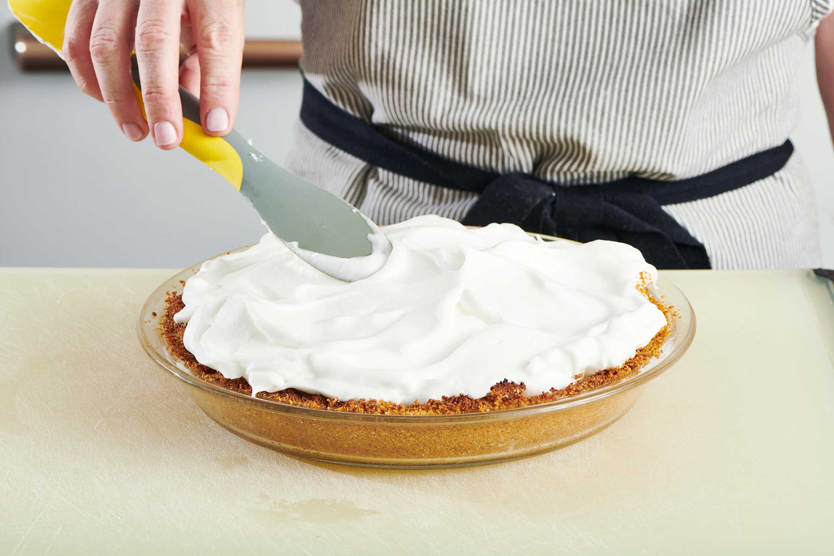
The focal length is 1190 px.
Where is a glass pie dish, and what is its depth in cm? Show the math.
Pixel: (412, 431)
Edges: (149, 356), (625, 410)
Size in the image = sqrt((625 - 149)^2 + (410 - 356)^2) = 479 px
True size ≈ 21.5 cm
Distance from the camera = focal length * true size / size in the image = 1190 * 21.5 / 479 = 53.4 cm
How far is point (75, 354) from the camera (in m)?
0.653
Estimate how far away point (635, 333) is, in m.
0.566
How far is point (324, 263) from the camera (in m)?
0.604
